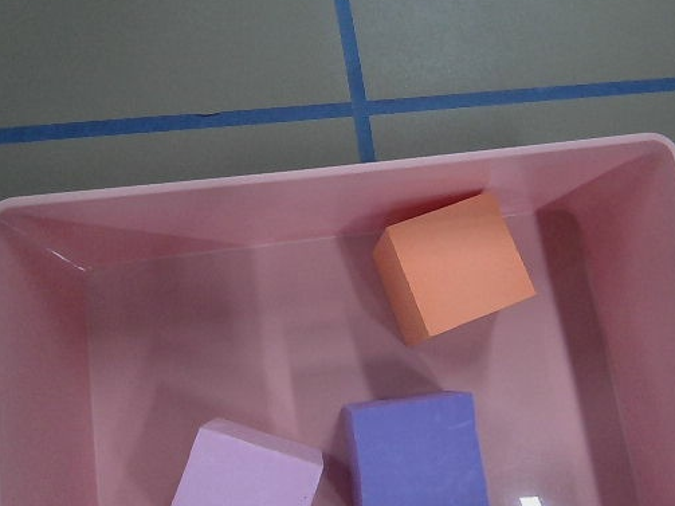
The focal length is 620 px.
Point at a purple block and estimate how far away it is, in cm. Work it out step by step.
Pixel: (415, 446)
Edge pixels: (353, 475), (481, 457)
Size in pixels = √((481 - 353)² + (475 - 457)²) = 129 px
Real size ≈ 6.3 cm
Distance from the camera = focal length · real size / size in pixels = 620 · 6.3 / 129 = 30.3 cm
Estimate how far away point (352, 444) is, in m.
0.315
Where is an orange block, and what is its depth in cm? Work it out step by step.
Pixel: (451, 267)
Edge pixels: (428, 213), (471, 320)
Size in pixels = √((471 - 428)² + (320 - 213)²) = 115 px
Real size ≈ 6.1 cm
Distance from the camera = focal length · real size / size in pixels = 620 · 6.1 / 115 = 32.9 cm
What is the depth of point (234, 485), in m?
0.288
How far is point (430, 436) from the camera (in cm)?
30.6
